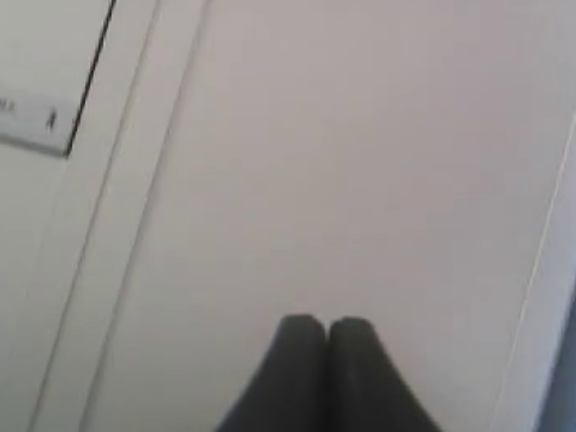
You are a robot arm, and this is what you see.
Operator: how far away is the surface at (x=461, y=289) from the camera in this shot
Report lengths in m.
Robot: Maybe 1.16 m.
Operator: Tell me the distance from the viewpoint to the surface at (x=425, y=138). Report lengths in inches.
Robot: Around 45 in.
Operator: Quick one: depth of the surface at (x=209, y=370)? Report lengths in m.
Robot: About 1.14 m from the camera.
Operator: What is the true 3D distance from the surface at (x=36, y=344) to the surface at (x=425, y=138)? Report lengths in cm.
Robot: ~60 cm
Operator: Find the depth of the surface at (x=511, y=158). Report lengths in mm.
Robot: Roughly 1148 mm from the viewpoint.
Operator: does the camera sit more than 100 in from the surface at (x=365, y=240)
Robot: no
